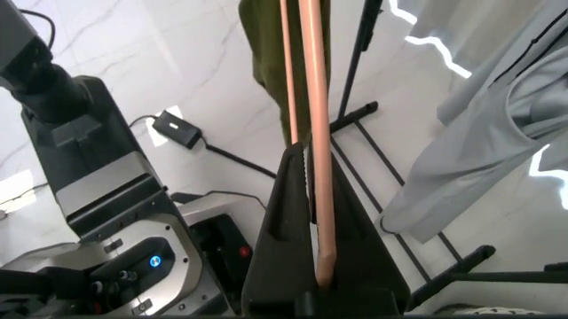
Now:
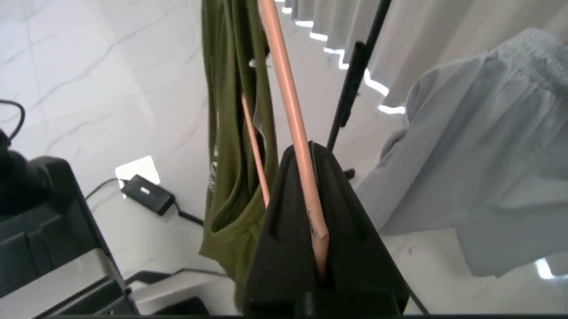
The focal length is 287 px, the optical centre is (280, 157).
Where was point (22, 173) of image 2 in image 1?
[65, 83]
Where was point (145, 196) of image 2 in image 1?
[174, 131]
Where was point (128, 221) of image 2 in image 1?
[160, 154]
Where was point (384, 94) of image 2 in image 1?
[412, 22]
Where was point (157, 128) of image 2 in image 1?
[180, 67]
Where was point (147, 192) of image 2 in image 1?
[176, 127]
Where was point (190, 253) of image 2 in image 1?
[218, 179]
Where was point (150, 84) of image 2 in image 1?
[170, 23]
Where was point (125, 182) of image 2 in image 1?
[155, 118]
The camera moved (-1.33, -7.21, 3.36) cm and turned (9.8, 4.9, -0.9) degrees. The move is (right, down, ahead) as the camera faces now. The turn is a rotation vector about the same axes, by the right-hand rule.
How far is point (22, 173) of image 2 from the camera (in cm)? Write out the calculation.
Match in image 1: (65, 83)
Lens distortion: small
Corrected for the turn = (65, 83) rotated by (-9.8, -4.9, 0.9) degrees = (33, 127)
Shift in y = 127 - 173 = -46 px
Pixels from centre = 127 - 157 = -30 px
Depth = (focal length * move down - pixels from centre * move ahead) / shift = (287 * (-7.21) - (-30) * 3.36) / (-46) = (-2069.27 - (-100.8)) / (-46) = -1968.47 / (-46) = 42.8 cm
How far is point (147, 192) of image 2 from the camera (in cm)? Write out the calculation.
Match in image 1: (176, 127)
Lens distortion: small
Corrected for the turn = (176, 127) rotated by (-9.8, -4.9, 0.9) degrees = (148, 174)
Shift in y = 174 - 192 = -18 px
Pixels from centre = 174 - 157 = 17 px
Depth = (focal length * move down - pixels from centre * move ahead) / shift = (287 * (-7.21) - 17 * 3.36) / (-18) = (-2069.27 - 57.12) / (-18) = -2126.39 / (-18) = 118.1 cm
